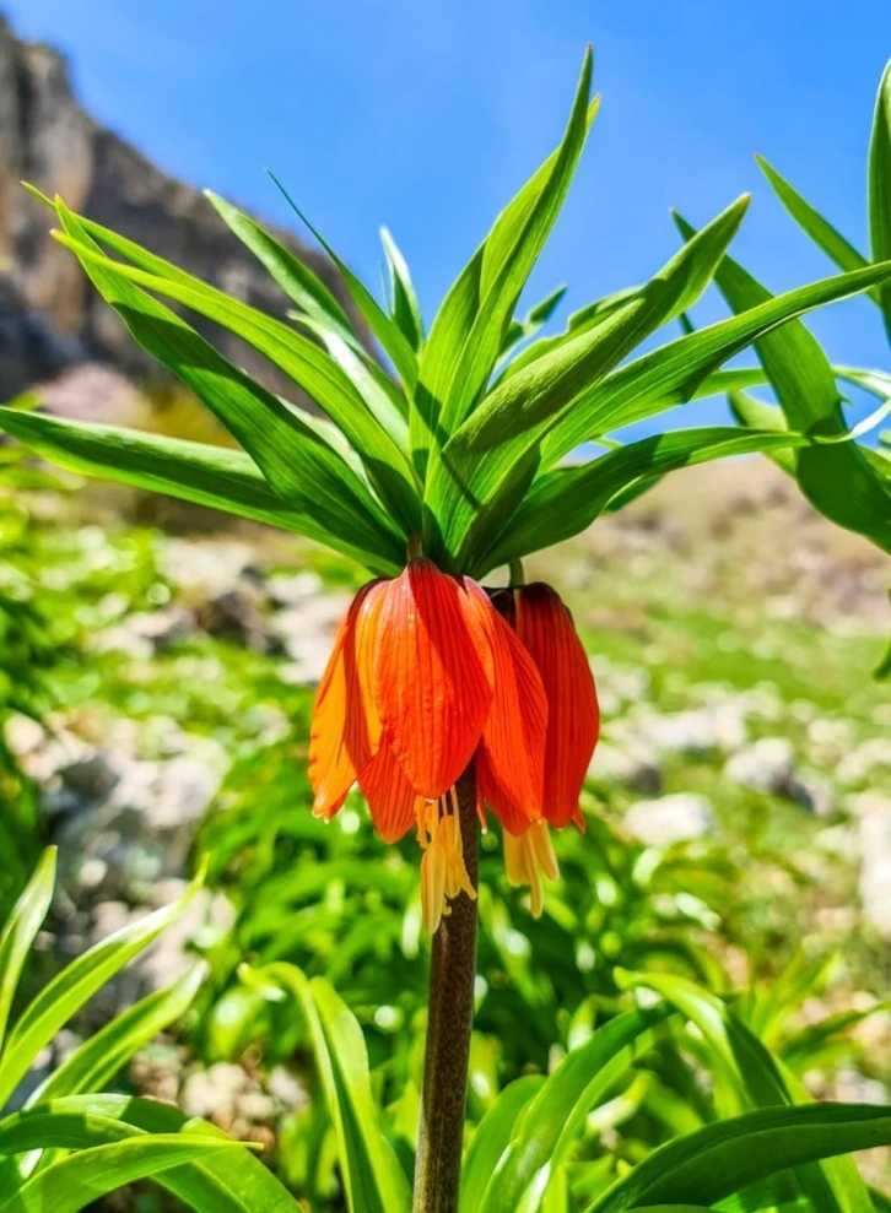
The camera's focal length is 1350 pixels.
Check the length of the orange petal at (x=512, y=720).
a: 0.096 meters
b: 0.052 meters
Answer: b
